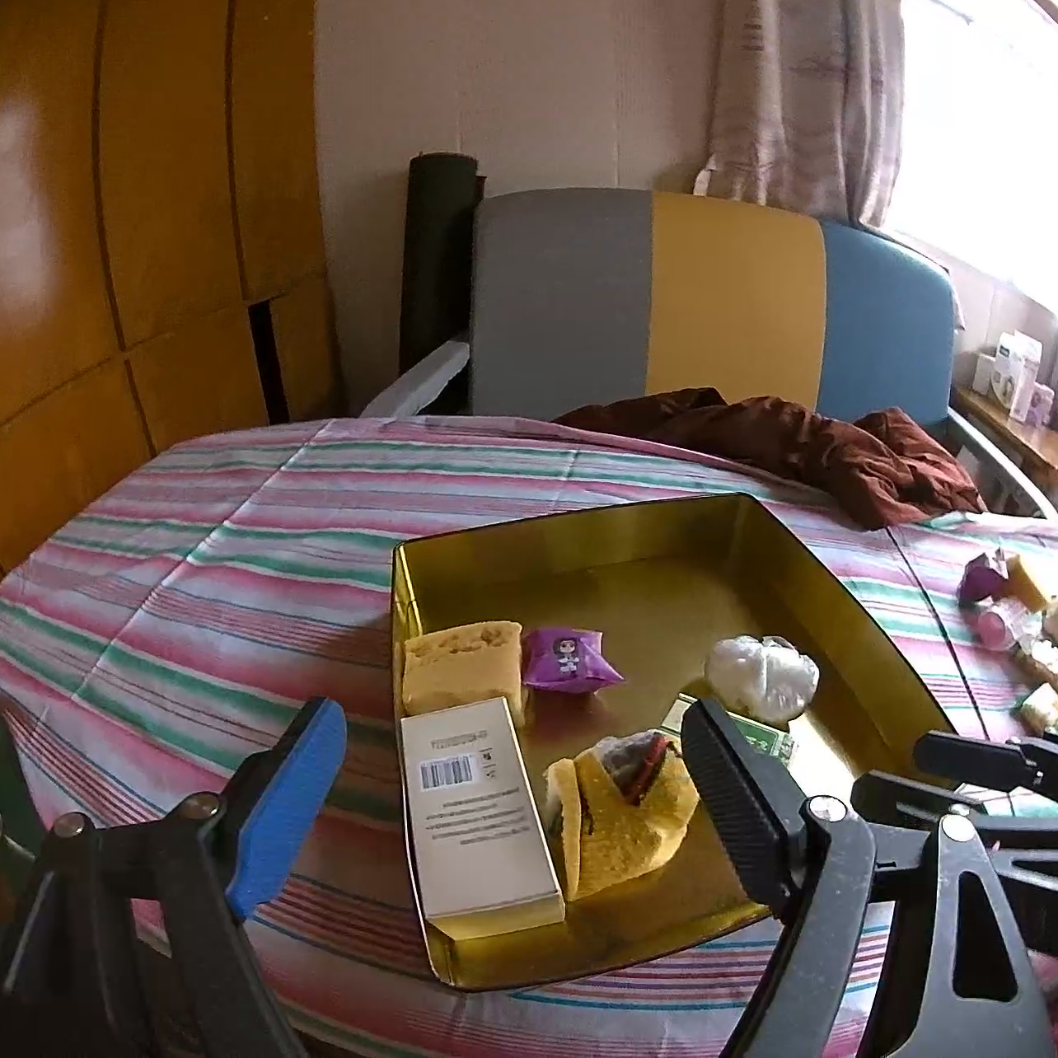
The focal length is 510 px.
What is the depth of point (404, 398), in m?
0.759
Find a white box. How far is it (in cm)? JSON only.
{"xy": [473, 816], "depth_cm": 17.9}
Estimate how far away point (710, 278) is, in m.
0.842
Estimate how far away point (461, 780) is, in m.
0.192
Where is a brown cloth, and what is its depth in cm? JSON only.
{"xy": [784, 448], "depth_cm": 48.2}
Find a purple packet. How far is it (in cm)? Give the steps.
Position in the image: (568, 657)
Edges: (526, 658), (609, 663)
Apparent size = √((609 − 526)² + (663 − 658)²) = 83 px
Actual size ≈ 4.7 cm
Depth = focal length × actual size / apparent size = 510 × 4.7 / 83 = 28.9 cm
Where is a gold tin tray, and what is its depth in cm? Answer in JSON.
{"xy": [805, 561], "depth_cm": 30.7}
